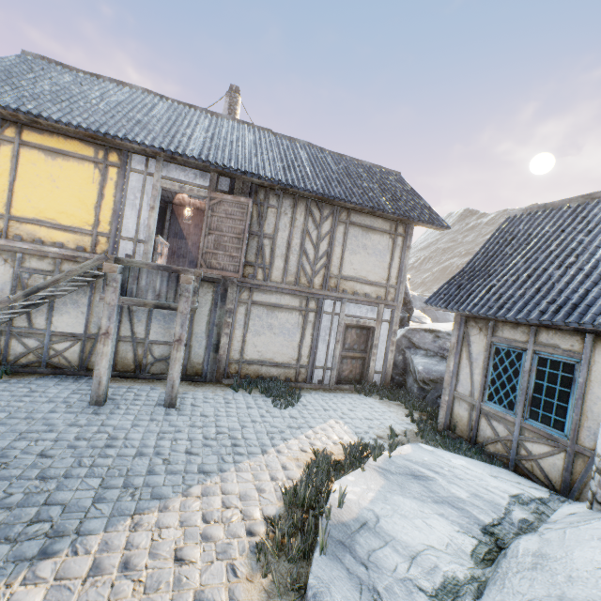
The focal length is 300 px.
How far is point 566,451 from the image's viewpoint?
4.92m

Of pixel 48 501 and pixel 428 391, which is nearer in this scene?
pixel 48 501

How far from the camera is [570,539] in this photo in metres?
2.73

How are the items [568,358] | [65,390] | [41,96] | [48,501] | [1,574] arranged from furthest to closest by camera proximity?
1. [41,96]
2. [65,390]
3. [568,358]
4. [48,501]
5. [1,574]

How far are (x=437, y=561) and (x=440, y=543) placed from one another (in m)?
0.38

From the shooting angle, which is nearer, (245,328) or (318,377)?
(245,328)

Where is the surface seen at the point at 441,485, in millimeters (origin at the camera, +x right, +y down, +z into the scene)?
(2021, 2639, 4297)

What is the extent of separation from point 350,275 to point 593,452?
21.9 feet

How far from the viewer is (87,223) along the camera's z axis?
750cm

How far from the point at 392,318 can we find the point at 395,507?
23.1 ft

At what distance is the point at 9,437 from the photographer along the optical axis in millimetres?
4633

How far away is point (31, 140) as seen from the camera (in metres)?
7.06

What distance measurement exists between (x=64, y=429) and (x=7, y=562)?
2.67 m

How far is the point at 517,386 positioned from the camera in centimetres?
580

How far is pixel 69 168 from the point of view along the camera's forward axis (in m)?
7.32

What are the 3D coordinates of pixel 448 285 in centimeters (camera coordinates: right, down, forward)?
(383, -38, 779)

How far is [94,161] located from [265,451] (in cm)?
786

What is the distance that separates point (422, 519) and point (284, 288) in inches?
257

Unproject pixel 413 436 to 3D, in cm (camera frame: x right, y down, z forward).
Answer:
(263, 315, 698)

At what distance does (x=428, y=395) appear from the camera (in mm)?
9375

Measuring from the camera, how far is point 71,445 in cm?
466

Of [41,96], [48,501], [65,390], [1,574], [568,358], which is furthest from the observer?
[41,96]
